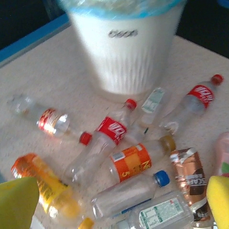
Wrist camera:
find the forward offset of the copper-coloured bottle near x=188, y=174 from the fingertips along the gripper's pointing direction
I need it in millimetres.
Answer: 208 mm
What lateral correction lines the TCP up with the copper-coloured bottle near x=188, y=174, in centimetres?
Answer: right 13.2 cm
